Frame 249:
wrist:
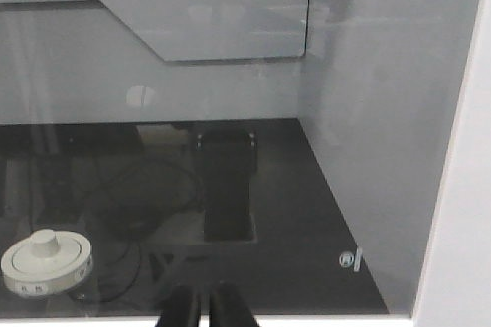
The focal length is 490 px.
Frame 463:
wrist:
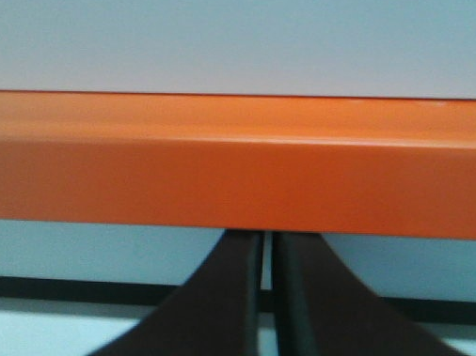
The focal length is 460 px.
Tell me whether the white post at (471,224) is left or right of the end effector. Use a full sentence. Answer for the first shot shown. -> Relative to my fingers, the white post at (471,224) is on my right.
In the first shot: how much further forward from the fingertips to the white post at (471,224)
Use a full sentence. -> Depth-wise, along the approach, the white post at (471,224) lies in front of the fingers by 13.7 centimeters.
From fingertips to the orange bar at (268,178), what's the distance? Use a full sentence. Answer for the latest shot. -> The orange bar at (268,178) sits 3.6 centimeters from the gripper's fingertips.
